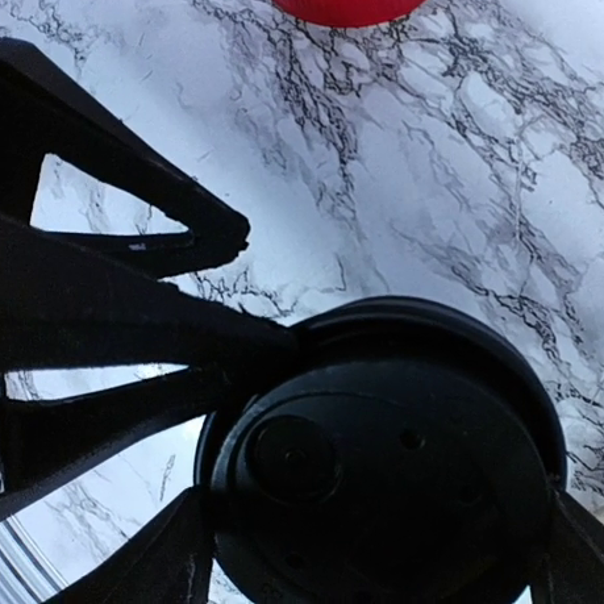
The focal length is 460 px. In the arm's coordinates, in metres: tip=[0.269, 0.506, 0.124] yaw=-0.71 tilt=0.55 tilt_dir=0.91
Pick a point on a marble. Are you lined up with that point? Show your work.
Marble: at (554, 153)
Going straight down, the gripper lands at: (369, 514)
Gap right in the image ≈ 0.094 m
Gap up in the image ≈ 0.128 m
Image right, in the arm's axes = (cos(yaw), sin(yaw)) = (cos(-0.71), sin(-0.71)) = (0.758, -0.652)
Image up, in the arm's axes = (-sin(yaw), cos(yaw)) = (0.652, 0.758)
Move = gap right · image right + gap up · image up = 0.094 · (0.758, -0.652) + 0.128 · (0.652, 0.758) = (0.155, 0.036) m
New position = tip + move = (0.269, 0.506) + (0.155, 0.036) = (0.424, 0.542) m
Length of the move = √(0.155² + 0.036²) = 0.159 m
Lined up (within 0.02 m)? 0.159 ≥ 0.02, so no
